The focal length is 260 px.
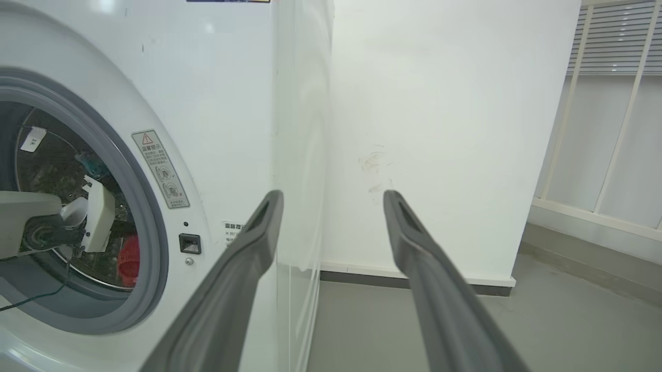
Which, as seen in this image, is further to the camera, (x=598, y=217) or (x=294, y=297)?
(x=598, y=217)

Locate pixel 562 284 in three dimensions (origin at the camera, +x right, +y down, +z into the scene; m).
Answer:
(0.948, 0.413, 0.998)

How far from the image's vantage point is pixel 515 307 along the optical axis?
0.887m

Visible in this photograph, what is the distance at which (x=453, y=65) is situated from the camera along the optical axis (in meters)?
0.753

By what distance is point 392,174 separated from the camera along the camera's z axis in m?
0.865

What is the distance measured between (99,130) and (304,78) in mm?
221

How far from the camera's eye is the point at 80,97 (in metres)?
0.240

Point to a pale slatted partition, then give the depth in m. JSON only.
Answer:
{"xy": [610, 103], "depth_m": 1.049}

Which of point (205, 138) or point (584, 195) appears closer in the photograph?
point (205, 138)

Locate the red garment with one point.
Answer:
[128,260]

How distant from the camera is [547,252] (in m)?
1.130

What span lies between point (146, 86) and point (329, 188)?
0.720 m

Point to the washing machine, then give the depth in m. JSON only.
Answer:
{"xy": [216, 103], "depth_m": 0.211}

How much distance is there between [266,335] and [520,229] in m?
0.917

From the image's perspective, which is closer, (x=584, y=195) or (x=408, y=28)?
(x=408, y=28)

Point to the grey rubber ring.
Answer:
[149,221]

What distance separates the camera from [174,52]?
0.203 meters

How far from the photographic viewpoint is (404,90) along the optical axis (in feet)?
2.590

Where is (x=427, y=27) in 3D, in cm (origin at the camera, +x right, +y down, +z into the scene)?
(28.4, -45.5, 73.5)

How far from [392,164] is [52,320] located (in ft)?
2.750

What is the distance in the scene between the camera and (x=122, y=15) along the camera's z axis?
19.9 cm

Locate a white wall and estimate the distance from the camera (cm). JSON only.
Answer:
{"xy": [439, 129], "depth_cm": 80.6}
